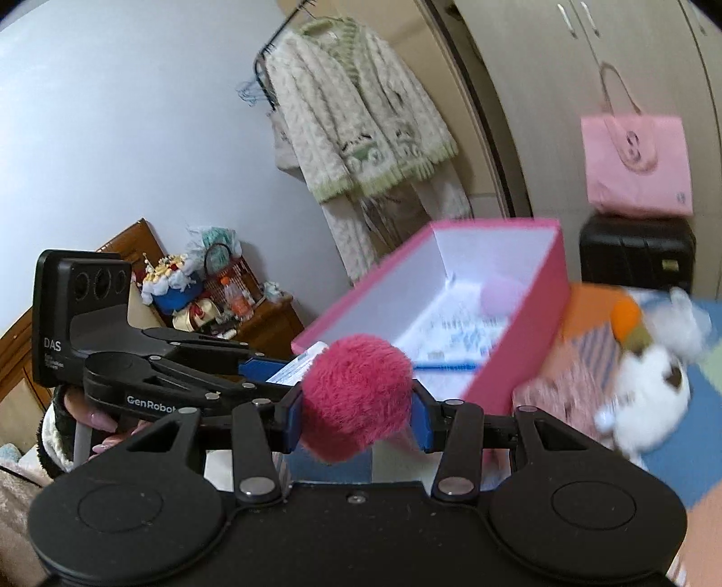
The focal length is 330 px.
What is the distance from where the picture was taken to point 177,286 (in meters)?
1.117

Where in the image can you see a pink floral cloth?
(560, 393)

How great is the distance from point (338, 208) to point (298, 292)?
69.5 cm

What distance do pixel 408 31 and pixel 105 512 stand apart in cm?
140.5

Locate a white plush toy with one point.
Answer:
[645,393]

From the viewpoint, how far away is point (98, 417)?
0.153 meters

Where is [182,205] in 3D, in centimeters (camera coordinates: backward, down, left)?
(-127.2, -47.2, 74.9)

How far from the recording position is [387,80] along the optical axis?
94.7cm

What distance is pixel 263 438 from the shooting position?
80 mm

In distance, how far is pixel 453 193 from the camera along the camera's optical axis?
48.17 inches

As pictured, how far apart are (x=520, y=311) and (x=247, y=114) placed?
5.087ft

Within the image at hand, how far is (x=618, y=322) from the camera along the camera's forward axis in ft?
0.930

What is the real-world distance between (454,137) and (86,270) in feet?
4.205

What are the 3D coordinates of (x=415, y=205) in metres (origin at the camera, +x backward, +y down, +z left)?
(-1.412, -0.477, -0.268)

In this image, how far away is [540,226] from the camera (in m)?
0.356

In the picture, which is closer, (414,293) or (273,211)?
(414,293)

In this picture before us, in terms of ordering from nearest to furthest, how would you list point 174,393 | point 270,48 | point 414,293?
point 174,393 → point 414,293 → point 270,48

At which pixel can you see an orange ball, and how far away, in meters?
[625, 318], 0.275 meters

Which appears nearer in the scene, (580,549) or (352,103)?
(580,549)

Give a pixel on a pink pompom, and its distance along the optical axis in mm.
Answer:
(357, 398), 124 mm

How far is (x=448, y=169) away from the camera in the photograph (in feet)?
3.866
